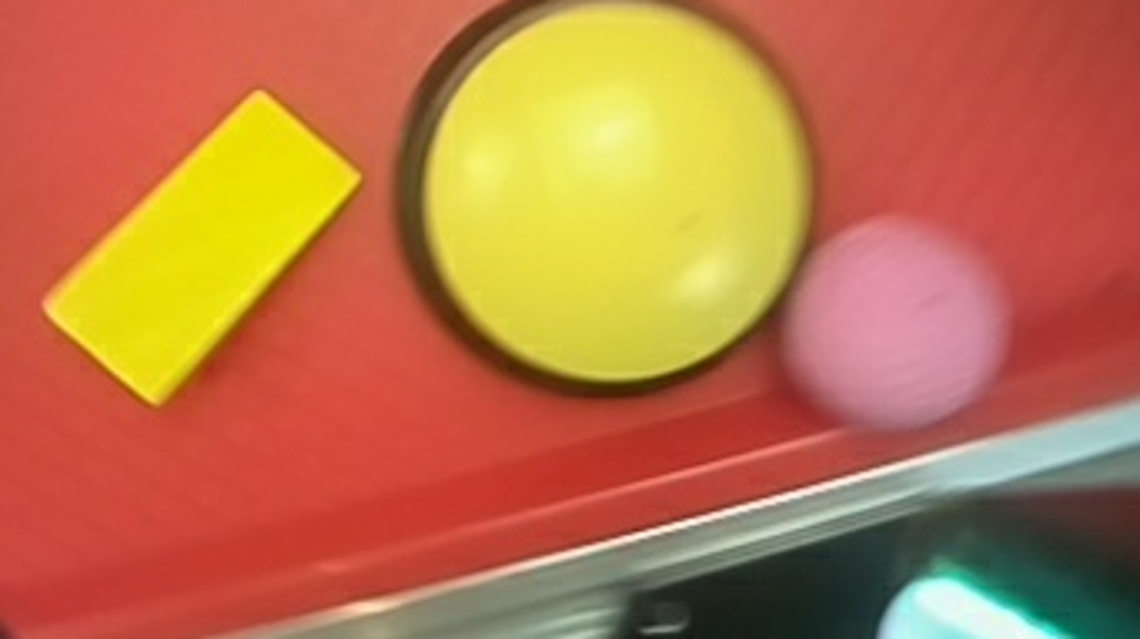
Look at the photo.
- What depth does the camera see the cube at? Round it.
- Close to 9 inches.
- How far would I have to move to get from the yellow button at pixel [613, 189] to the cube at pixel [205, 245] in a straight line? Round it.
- Estimated: 3 inches.
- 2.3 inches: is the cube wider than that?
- no
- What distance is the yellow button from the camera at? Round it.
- Estimated at 8 inches.
